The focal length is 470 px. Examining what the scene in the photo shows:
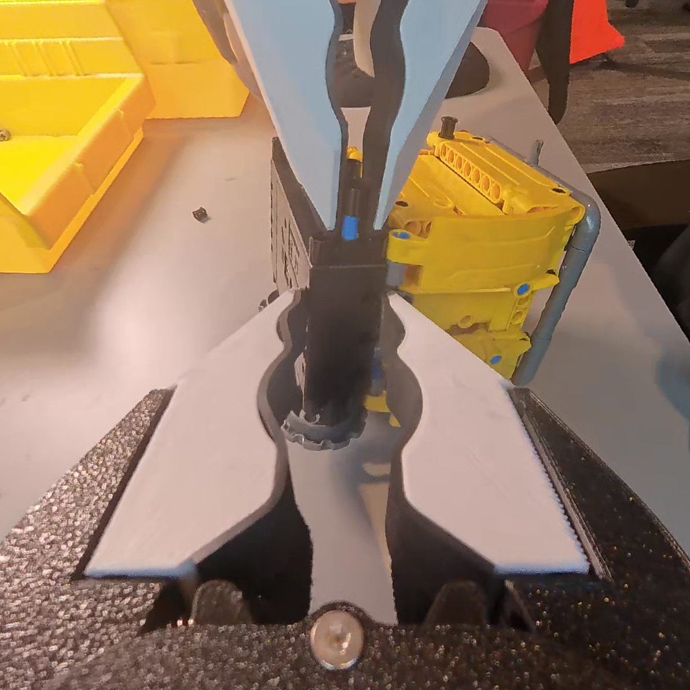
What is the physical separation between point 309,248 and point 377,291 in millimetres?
24

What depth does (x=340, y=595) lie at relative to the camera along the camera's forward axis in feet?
0.60

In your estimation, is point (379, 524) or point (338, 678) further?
point (379, 524)

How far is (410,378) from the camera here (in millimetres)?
100

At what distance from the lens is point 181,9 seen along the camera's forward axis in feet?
1.21

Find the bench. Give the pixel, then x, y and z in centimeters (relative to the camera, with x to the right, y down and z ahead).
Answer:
(96, 329), at (-14.8, -0.9, 28.2)

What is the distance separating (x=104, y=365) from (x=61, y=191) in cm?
12.2

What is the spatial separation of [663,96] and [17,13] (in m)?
2.37

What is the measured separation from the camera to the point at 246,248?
324mm

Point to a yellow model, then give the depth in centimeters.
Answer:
[469, 257], 14.7 centimeters

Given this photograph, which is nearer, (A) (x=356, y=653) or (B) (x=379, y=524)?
(A) (x=356, y=653)

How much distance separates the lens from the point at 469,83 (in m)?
0.45

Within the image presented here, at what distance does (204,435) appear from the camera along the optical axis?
85 mm

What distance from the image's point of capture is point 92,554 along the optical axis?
0.07 m

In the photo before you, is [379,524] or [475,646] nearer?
[475,646]

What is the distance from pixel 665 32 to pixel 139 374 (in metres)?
3.19

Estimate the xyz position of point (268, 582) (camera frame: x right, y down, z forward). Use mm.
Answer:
(-30, 94, 185)

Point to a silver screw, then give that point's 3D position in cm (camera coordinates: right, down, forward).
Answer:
[336, 642], at (-0.1, 3.4, 5.3)

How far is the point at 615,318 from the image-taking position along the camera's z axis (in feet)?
0.87

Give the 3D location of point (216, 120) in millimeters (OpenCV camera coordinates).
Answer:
(-122, -214, 447)
